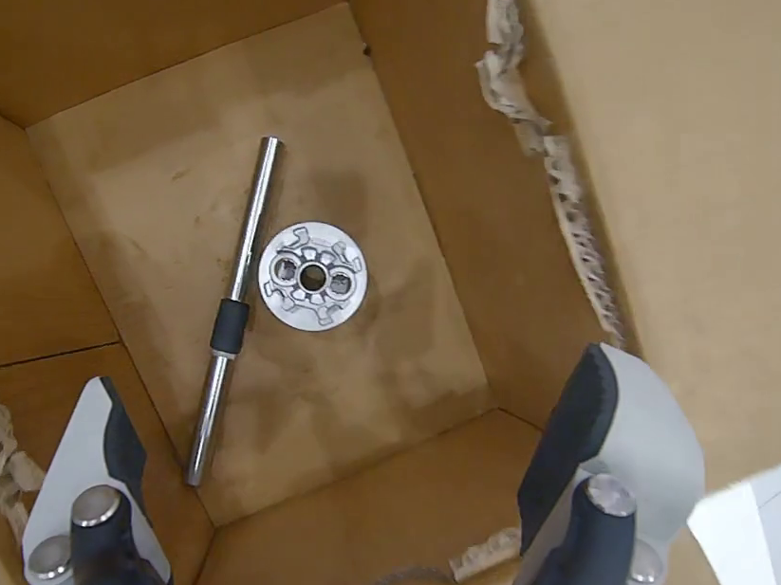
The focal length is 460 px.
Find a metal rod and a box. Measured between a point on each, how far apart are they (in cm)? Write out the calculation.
Metal rod: pixel (269, 148), depth ≈ 28.2 cm
Box: pixel (41, 54), depth ≈ 22.3 cm
Offset across the image ≈ 10.9 cm
Depth offset = 28.2 - 22.3 = 5.9 cm
Total distance = sqrt(offset across the image^2 + depth offset^2) = sqrt(10.9^2 + 5.9^2) = 12.4 cm
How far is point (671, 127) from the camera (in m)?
0.162
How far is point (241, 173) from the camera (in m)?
0.293
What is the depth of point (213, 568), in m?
0.274
